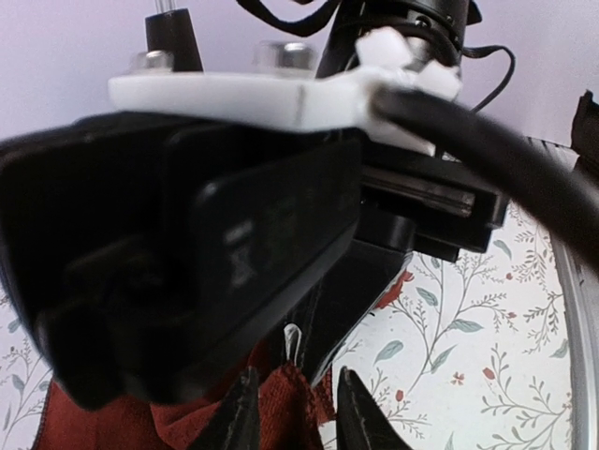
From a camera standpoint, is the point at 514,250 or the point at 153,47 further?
the point at 153,47

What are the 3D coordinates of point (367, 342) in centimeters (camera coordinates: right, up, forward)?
(5.1, -8.8, 21.7)

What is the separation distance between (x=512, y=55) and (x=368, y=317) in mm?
469

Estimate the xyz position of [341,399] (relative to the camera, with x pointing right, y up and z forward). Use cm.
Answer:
(1.4, -5.4, 8.6)

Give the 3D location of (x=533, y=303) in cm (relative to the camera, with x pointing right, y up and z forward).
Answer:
(20.7, -7.2, 21.9)

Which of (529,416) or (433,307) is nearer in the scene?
(529,416)

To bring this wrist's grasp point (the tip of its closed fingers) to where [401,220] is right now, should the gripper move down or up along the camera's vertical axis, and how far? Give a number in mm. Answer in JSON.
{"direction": "up", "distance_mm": 52}

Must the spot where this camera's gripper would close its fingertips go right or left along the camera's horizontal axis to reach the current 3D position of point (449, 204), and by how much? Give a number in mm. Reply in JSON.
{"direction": "right", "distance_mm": 42}

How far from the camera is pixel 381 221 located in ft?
0.28

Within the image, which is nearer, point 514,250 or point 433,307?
point 433,307

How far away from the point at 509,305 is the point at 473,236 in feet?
0.65

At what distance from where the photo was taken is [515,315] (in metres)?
0.21

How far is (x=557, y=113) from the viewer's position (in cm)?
41.1

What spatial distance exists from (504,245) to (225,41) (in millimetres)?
613

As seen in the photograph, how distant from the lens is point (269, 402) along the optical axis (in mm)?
92

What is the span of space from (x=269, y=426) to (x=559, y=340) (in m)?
0.25

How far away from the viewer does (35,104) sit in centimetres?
38.0

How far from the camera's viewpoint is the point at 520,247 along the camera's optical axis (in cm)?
27.0

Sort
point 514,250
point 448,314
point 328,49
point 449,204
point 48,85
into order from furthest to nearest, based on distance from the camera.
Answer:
point 48,85, point 514,250, point 448,314, point 328,49, point 449,204

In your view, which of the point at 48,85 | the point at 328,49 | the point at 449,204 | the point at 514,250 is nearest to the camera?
the point at 449,204

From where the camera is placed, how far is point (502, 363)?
186 mm

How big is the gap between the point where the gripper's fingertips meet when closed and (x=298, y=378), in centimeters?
0.3

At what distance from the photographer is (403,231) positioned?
86mm

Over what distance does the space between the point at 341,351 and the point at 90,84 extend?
598 millimetres

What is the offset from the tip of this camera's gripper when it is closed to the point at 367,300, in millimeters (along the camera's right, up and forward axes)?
(20, 28, -3)

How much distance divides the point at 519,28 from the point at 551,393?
495 mm

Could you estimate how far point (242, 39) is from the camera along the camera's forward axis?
1.840 ft
